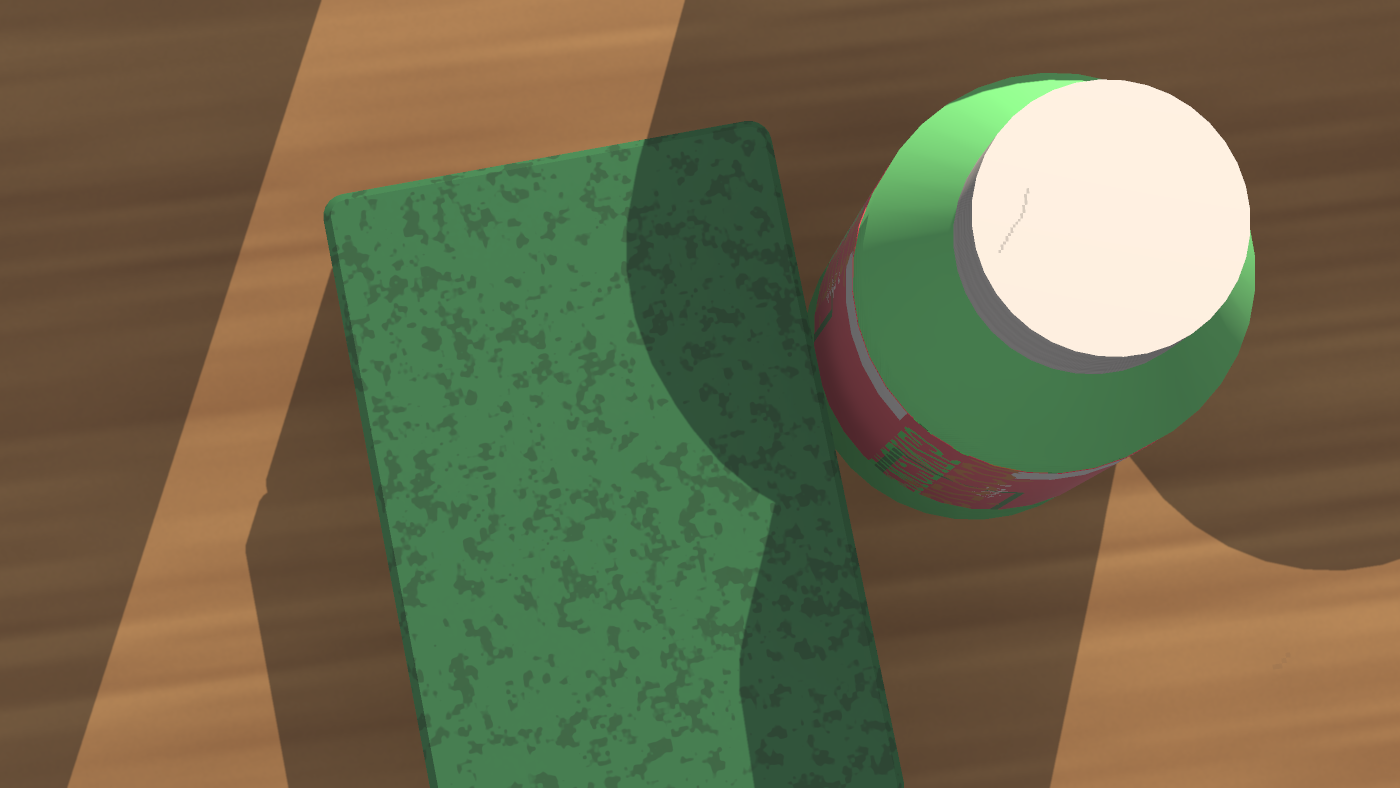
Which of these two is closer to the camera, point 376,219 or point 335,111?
point 376,219

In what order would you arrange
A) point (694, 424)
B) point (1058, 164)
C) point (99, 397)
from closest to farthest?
point (1058, 164)
point (694, 424)
point (99, 397)

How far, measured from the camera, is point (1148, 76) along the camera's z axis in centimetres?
43.4

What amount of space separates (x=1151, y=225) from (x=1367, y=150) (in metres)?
0.114

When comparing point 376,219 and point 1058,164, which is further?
point 376,219

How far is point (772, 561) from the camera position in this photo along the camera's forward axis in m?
0.389

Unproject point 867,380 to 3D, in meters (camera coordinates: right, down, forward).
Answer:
(0.020, -0.002, 0.376)

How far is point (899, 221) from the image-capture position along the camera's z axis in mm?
354

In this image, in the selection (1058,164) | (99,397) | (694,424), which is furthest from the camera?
(99,397)

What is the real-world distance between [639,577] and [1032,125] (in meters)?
0.087

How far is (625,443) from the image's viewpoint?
1.279 feet

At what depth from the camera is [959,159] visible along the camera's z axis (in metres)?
0.349

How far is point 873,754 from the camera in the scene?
387 mm

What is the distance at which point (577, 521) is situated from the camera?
1.273 ft

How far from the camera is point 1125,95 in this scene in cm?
33.3

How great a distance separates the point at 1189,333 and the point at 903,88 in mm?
110

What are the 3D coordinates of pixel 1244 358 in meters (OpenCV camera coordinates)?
(0.075, -0.005, 0.430)

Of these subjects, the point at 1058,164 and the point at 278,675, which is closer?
the point at 1058,164

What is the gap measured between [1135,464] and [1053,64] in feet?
0.187

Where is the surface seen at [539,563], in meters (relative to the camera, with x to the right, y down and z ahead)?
(-0.020, 0.021, 0.387)

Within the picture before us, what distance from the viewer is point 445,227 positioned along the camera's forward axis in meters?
0.392

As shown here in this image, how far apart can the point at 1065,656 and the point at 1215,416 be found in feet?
0.129
